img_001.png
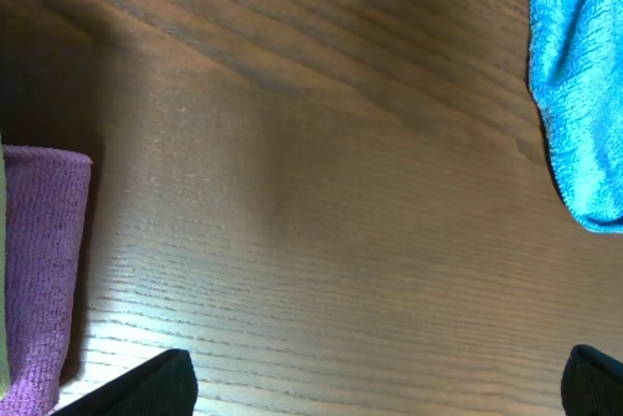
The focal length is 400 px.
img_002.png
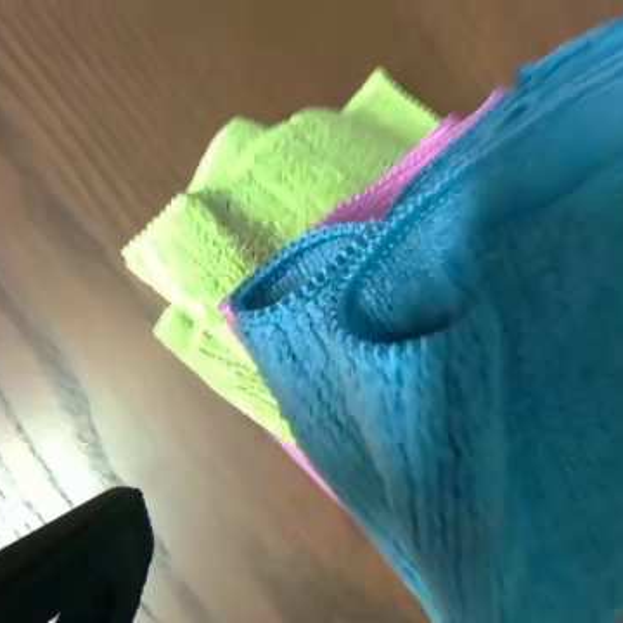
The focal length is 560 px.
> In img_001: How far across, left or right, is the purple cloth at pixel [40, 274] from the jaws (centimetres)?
14 to the left
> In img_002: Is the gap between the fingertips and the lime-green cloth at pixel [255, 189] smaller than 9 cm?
no
